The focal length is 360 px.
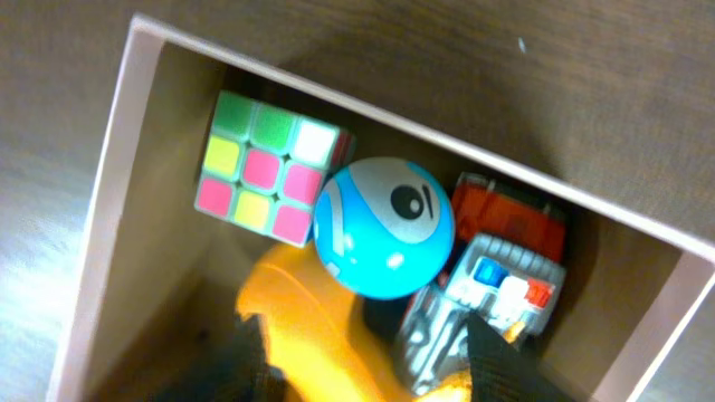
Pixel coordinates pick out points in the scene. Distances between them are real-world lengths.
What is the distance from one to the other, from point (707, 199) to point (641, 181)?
0.033m

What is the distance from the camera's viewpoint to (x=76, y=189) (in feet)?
0.800

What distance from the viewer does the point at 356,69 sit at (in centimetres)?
20.2

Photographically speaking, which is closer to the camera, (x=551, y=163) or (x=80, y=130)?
(x=551, y=163)

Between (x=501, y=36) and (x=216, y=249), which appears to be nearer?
(x=501, y=36)

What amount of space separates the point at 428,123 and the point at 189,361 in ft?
0.685

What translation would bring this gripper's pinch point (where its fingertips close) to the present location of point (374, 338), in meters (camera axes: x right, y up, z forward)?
(0.010, -0.030, 0.072)

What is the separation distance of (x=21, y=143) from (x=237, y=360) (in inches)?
10.71

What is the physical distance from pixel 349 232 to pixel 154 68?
89 mm

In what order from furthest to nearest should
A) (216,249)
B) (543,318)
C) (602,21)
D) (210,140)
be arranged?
(216,249)
(602,21)
(210,140)
(543,318)

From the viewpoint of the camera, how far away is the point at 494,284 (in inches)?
5.30

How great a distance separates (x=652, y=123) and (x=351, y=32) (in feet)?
0.538

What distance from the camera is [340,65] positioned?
20.3 cm

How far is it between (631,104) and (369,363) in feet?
0.600

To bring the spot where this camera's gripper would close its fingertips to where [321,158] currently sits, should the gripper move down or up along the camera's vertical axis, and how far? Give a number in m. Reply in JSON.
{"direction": "up", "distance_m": 0.052}

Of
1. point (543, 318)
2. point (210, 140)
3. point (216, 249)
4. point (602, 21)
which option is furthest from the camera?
point (216, 249)

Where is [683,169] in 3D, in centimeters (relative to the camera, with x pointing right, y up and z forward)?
(16.9, 1.6, 18.5)

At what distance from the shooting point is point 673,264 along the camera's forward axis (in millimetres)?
106

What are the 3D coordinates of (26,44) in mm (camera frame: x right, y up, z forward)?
(-211, 100, 231)

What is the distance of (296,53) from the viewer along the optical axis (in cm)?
20.6

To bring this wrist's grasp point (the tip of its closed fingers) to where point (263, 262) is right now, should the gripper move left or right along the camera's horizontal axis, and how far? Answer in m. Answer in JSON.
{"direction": "left", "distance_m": 0.043}

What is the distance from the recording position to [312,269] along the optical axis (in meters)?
0.168

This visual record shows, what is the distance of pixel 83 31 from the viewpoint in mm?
224

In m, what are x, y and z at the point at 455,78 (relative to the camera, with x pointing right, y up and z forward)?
(0.054, 0.065, 0.195)

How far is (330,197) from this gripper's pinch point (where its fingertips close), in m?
0.062

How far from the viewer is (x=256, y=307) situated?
0.542 ft
